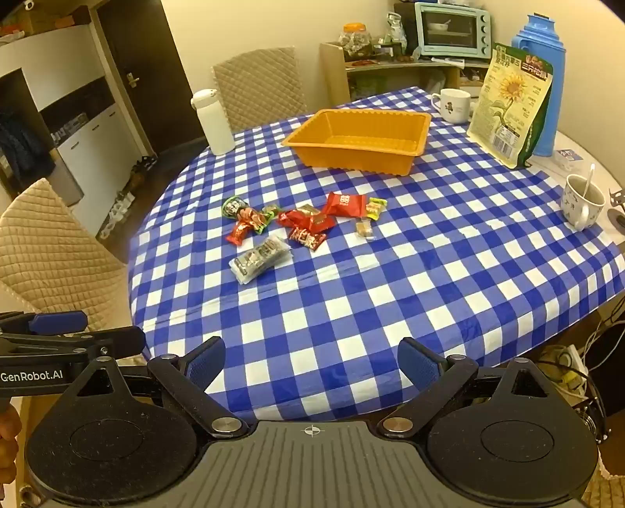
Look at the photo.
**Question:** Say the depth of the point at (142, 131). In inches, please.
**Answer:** About 105.9 inches

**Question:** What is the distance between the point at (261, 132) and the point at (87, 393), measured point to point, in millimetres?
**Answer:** About 840 millimetres

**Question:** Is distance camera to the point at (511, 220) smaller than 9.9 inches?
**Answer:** No

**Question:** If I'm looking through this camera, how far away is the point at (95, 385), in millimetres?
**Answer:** About 66 millimetres

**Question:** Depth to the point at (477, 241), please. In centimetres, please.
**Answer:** About 37.6 centimetres

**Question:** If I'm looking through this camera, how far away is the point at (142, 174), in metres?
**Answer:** About 2.573 metres

